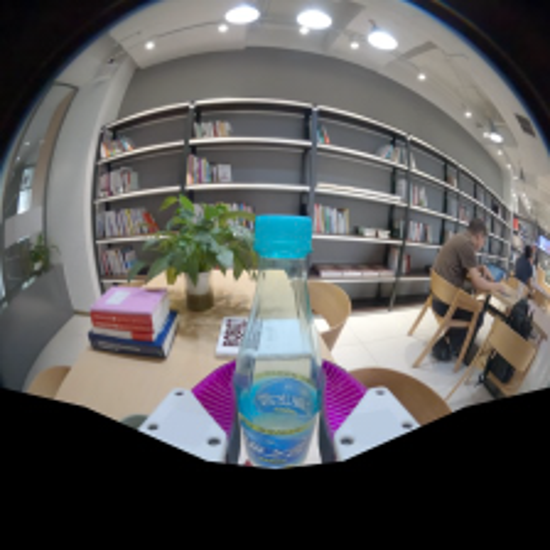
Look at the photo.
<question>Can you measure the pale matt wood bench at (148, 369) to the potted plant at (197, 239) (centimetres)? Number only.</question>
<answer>33.5</answer>
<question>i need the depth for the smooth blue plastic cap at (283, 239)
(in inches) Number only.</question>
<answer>4.2</answer>
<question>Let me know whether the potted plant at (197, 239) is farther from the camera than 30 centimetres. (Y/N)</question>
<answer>Y.</answer>
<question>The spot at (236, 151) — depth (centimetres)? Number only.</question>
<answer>177.4</answer>
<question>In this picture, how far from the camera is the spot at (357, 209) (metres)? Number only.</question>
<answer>2.106</answer>
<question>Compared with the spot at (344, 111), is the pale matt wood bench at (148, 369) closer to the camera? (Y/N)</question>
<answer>Y.</answer>
